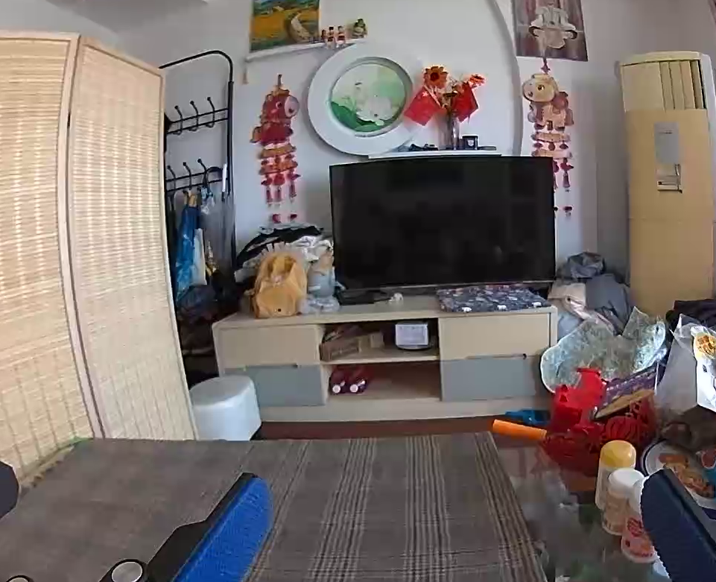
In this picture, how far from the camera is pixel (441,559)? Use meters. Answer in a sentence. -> The estimated depth of pixel (441,559) from the camera is 0.488 m.
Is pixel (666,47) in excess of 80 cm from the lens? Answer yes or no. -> Yes.
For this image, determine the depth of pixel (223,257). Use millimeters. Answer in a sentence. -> The distance between the lens and pixel (223,257) is 2379 mm.
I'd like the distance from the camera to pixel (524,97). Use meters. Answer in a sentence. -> The depth of pixel (524,97) is 2.141 m.
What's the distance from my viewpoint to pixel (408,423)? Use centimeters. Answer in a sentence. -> Relative to the camera, pixel (408,423) sits at a depth of 184.6 cm.
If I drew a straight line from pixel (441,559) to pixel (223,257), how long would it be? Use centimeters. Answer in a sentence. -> The estimated distance from pixel (223,257) to pixel (441,559) is 212.3 cm.
